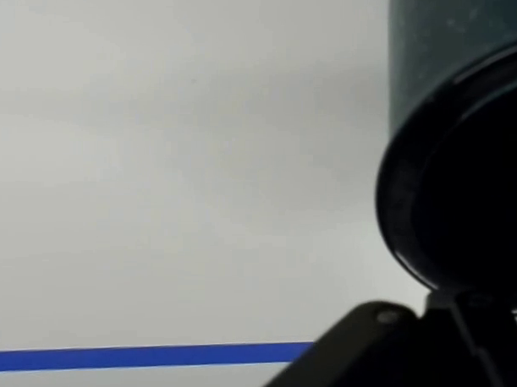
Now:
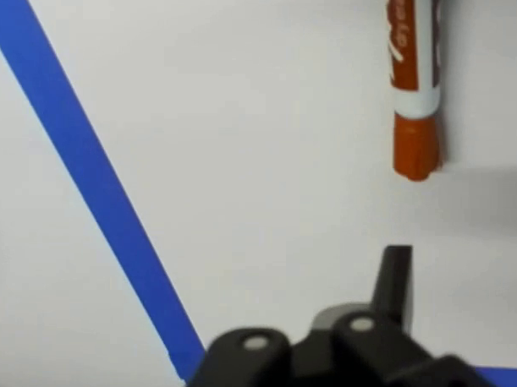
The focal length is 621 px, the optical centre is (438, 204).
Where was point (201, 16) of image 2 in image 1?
out of view
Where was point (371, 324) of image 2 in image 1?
on the gripper
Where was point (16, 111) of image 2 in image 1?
out of view
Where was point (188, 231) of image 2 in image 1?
out of view
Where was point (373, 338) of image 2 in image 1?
on the gripper
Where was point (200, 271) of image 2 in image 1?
out of view
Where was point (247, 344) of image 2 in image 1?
on the gripper
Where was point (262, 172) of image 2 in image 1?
out of view
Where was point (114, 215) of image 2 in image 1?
out of view
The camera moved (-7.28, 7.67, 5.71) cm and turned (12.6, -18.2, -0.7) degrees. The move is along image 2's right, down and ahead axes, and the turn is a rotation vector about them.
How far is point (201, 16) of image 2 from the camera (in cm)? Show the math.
Same point in image 1: out of view, so can't triangulate
Depth ≈ 21.7 cm
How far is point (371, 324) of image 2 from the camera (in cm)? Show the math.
Same point in image 1: it moves with the camera, so can't triangulate
Depth ≈ 11.9 cm
